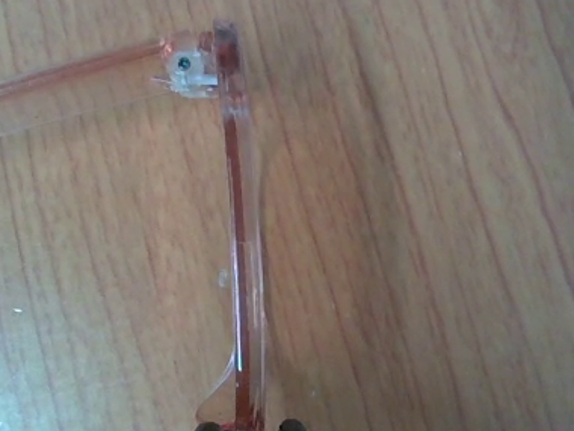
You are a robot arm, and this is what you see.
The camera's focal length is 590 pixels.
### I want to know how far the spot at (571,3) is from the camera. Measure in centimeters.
about 13.0 cm

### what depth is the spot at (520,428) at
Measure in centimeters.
about 11.9 cm

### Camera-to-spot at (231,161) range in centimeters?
about 12.4 cm

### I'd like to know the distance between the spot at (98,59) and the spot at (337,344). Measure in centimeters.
about 7.9 cm

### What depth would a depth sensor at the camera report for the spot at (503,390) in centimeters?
about 12.0 cm

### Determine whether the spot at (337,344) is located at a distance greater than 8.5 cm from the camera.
yep

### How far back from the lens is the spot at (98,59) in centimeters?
about 12.6 cm

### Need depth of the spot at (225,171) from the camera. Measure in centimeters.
about 12.4 cm

